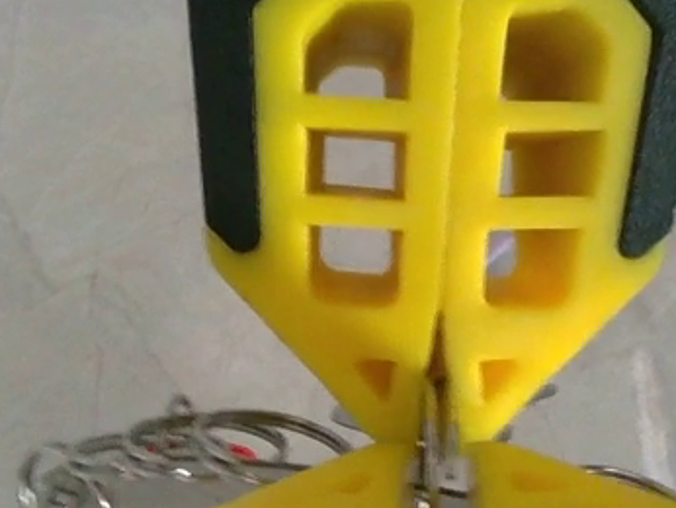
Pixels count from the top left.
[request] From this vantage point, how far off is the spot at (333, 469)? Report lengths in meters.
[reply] 0.086
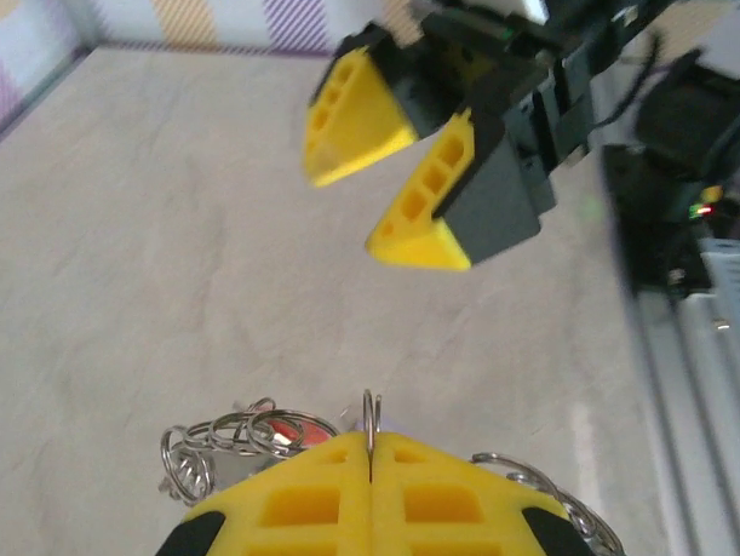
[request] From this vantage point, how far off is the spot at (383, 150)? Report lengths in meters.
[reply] 0.242
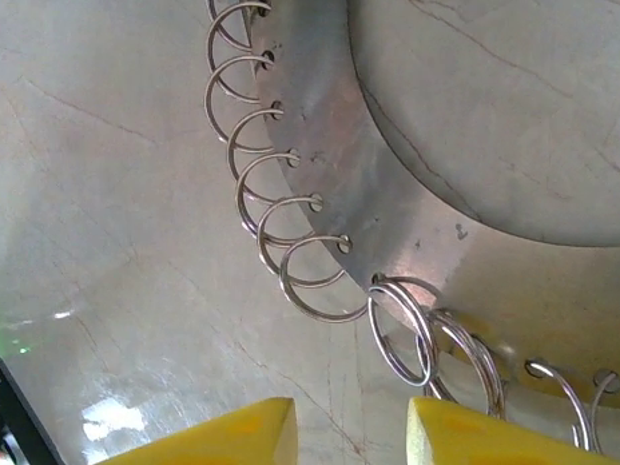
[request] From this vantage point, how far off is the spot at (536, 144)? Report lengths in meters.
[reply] 0.089
